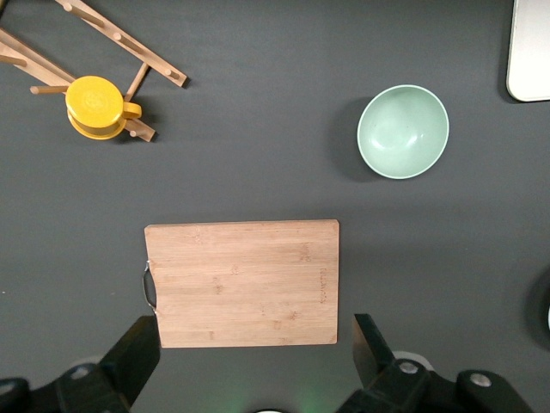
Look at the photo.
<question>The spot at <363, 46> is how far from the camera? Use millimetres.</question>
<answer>506 mm</answer>
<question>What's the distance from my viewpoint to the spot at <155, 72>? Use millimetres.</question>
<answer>514 mm</answer>
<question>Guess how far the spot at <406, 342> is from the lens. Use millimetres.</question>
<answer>632 mm</answer>
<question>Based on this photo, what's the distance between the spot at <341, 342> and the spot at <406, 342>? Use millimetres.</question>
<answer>125 mm</answer>
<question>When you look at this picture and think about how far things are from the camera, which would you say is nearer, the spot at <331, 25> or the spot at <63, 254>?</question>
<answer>The spot at <331, 25></answer>
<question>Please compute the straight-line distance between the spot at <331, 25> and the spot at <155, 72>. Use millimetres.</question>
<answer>278 mm</answer>
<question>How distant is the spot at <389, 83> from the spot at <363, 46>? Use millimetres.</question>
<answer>71 mm</answer>
